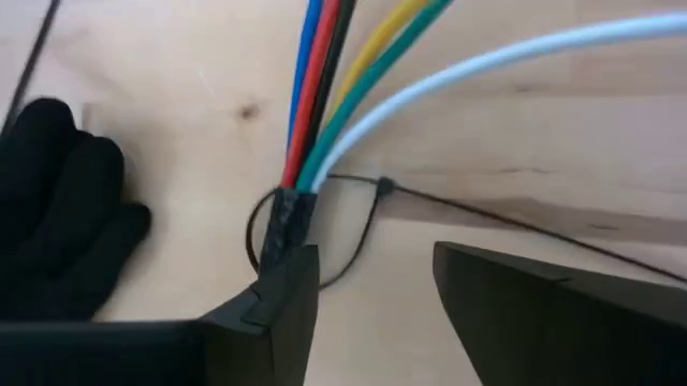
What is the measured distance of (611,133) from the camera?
10.3 centimetres

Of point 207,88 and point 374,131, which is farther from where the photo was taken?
point 207,88

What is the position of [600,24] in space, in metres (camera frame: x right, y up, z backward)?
(0.077, 0.051, -0.103)

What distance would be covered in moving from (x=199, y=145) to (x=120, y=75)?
0.189 ft

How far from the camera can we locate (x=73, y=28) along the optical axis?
0.569 ft

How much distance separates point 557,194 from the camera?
109 millimetres

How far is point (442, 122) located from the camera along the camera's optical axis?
0.119 metres

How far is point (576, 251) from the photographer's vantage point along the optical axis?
108mm

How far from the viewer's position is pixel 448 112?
0.387 feet

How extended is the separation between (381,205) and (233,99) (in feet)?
0.252

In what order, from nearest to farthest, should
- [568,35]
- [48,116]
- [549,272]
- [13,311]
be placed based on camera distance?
[549,272], [568,35], [48,116], [13,311]

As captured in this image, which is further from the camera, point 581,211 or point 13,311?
point 13,311

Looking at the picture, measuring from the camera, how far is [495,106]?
11.3 centimetres

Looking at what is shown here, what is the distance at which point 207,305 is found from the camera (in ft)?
0.512

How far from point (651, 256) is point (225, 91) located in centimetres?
16.1

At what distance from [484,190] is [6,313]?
8.98 inches

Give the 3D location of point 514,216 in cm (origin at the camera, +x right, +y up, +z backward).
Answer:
(5.6, -0.7, -11.3)
